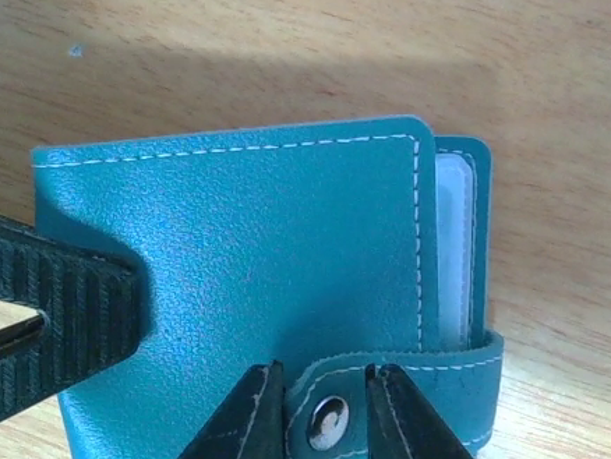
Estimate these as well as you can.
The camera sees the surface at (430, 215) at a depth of 0.093 meters.
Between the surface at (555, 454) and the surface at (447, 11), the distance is 0.099 meters.
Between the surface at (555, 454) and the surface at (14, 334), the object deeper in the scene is the surface at (555, 454).
